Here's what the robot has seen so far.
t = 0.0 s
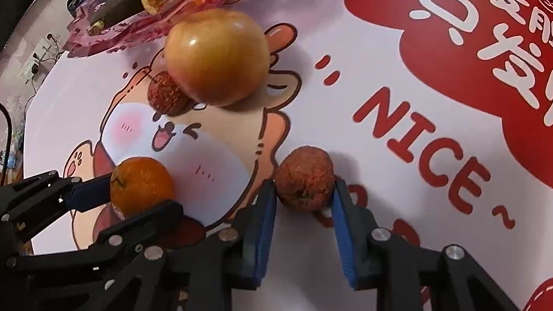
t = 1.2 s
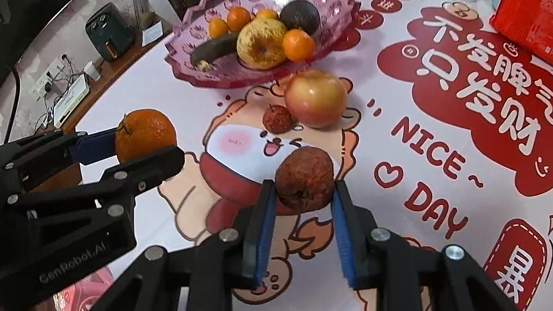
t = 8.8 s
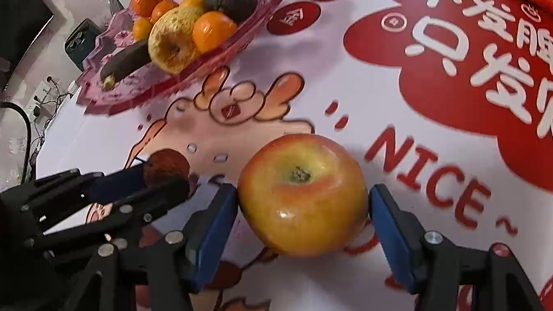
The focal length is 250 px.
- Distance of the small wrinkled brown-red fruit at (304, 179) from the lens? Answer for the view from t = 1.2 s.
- 10.6 cm
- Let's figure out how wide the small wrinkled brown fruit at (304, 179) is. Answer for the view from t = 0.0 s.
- 2.8 cm
